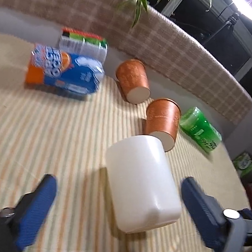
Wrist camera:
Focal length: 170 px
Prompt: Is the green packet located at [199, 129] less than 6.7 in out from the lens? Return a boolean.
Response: False

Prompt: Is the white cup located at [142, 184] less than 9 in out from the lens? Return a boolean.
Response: True

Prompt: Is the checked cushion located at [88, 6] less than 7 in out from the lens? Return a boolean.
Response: False

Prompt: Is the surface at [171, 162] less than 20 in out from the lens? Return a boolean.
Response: True

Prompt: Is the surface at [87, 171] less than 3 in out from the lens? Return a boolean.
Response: False

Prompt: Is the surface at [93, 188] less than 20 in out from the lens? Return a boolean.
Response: True

